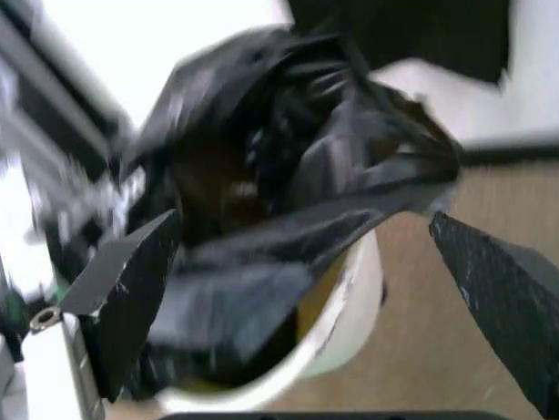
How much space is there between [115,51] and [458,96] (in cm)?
76.6

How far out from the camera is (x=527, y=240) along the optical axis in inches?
19.60

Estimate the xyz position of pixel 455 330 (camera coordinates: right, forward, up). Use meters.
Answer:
(0.286, 0.481, -0.146)

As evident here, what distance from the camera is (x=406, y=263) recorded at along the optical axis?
22.38 inches

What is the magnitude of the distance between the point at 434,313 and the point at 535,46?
1.077 feet

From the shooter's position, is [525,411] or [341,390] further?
[341,390]

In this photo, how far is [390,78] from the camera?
51.5cm

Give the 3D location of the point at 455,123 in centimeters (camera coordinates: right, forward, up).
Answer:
(31.1, 52.8, 11.4)

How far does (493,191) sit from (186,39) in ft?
2.149

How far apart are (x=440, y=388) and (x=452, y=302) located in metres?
0.111

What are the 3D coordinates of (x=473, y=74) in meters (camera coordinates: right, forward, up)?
(0.260, 0.400, 0.136)

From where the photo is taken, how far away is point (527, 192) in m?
0.535

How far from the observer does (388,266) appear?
581 millimetres

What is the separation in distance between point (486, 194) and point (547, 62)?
19.6cm

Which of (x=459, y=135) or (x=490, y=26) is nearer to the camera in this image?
(x=490, y=26)

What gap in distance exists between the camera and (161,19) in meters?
0.618

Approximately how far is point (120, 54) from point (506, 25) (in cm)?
77.7

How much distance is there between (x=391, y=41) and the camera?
1.493ft

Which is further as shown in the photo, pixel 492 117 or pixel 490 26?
pixel 492 117

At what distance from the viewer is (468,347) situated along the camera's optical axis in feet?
1.515

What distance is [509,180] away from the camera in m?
0.554
